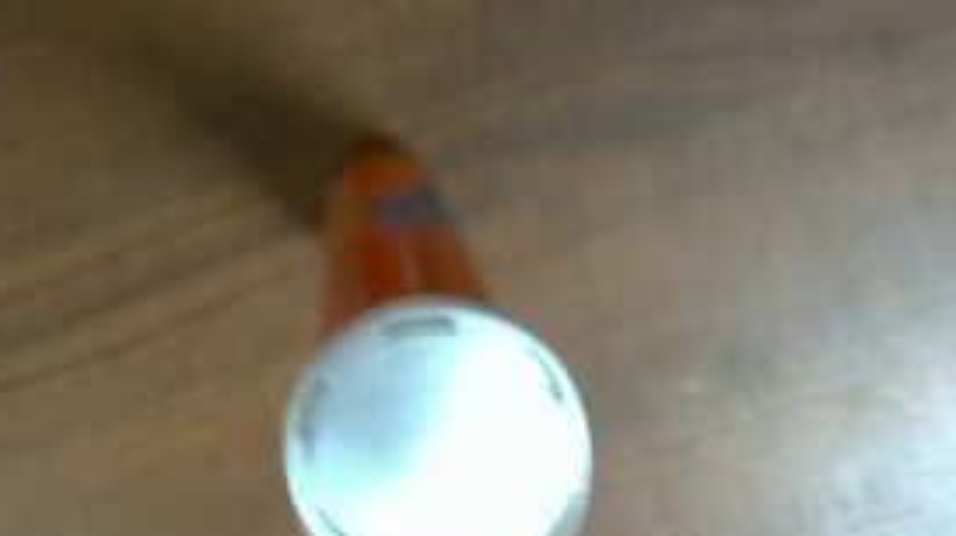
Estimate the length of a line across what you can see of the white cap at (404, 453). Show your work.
True size ≈ 3.5 cm
Edge pixels: (285, 453), (590, 453)
Apparent size = 590 − 285 = 305 px
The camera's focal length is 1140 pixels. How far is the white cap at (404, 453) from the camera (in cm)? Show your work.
Distance from the camera = focal length × true size / apparent size = 1140 × 3.5 / 305 = 13.1 cm
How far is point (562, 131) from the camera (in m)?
0.24
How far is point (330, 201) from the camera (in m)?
0.24
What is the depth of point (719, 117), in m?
0.24
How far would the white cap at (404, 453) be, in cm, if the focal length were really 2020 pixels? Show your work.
Distance from the camera = focal length × true size / apparent size = 2020 × 3.5 / 305 = 23.2 cm
